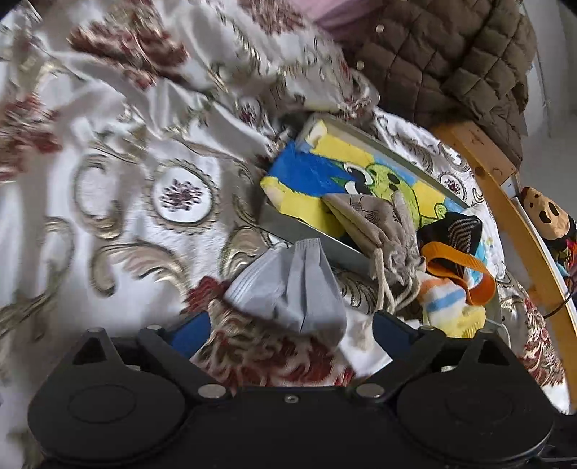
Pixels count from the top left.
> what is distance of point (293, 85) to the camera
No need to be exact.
0.33 m
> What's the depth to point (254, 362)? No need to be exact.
0.16 m
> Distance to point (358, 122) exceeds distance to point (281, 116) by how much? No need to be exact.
0.11 m
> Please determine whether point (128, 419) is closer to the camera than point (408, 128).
yes
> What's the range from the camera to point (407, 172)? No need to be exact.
0.43 m
